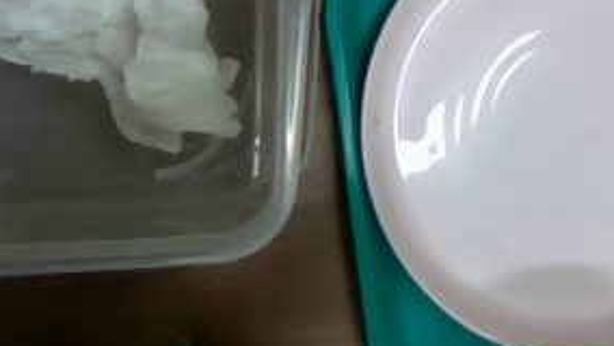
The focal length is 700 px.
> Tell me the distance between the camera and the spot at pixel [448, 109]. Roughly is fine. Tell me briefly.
Close to 282 millimeters.
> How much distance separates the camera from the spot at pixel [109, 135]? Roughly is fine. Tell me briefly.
282 millimeters from the camera.
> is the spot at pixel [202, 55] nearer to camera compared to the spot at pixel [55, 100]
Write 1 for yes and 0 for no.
1
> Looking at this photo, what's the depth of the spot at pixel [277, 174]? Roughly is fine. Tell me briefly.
183 millimeters, roughly.
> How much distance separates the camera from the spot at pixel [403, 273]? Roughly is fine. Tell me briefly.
Close to 288 millimeters.
